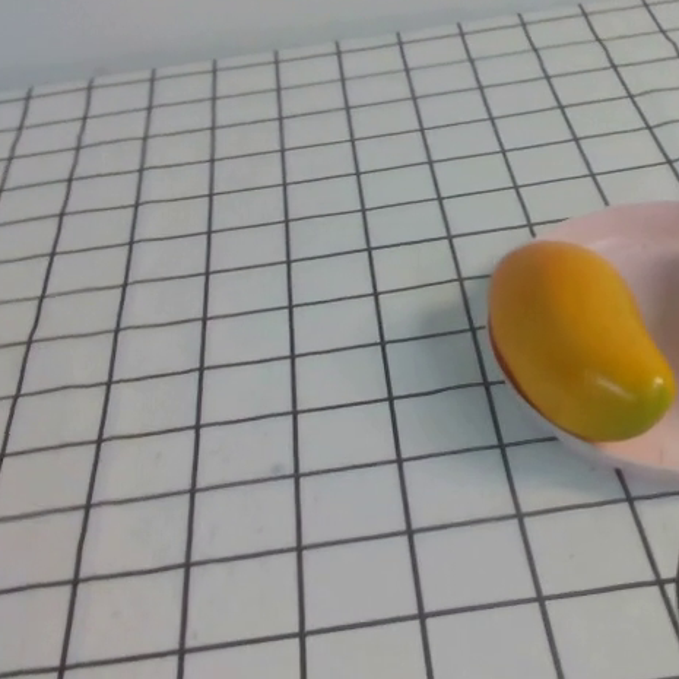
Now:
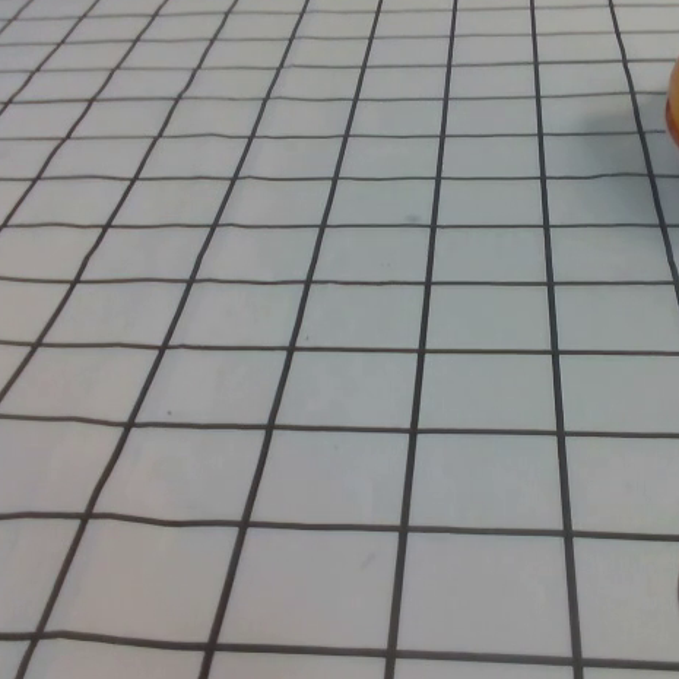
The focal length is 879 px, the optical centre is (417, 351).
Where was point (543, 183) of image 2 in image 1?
[392, 405]
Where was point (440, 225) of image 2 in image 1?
[303, 473]
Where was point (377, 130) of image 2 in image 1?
[230, 358]
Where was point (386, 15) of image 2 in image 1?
[219, 199]
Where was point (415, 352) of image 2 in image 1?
[296, 636]
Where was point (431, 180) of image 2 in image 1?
[288, 416]
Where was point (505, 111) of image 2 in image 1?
[347, 315]
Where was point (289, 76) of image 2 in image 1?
[135, 296]
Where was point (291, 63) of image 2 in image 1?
[134, 278]
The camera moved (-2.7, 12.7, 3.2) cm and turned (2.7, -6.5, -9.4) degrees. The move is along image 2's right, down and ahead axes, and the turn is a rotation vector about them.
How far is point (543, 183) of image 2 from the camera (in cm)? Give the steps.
In image 1: (392, 405)
Lens distortion: small
With the camera's turn undone = (392, 405) rotated by (-2.7, 6.5, 9.4) degrees = (480, 450)
Disparity in y = 450 − 183 = 267 px
Pixels from centre = 450 − 351 = 99 px
Depth = (focal length × move down − pixels from centre × move ahead) ÷ disparity = (879 × 12.7 − 99 × 3.2) ÷ 267 = (11163.3 − 316.8) ÷ 267 = 10846.5 ÷ 267 = 40.6 cm
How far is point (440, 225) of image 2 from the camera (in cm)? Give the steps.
In image 1: (303, 473)
Lens distortion: small
With the camera's turn undone = (303, 473) rotated by (-2.7, 6.5, 9.4) degrees = (381, 502)
Disparity in y = 502 − 225 = 277 px
Pixels from centre = 502 − 351 = 151 px
Depth = (focal length × move down − pixels from centre × move ahead) ÷ disparity = (879 × 12.7 − 151 × 3.2) ÷ 277 = (11163.3 − 483.2) ÷ 277 = 10680.1 ÷ 277 = 38.6 cm
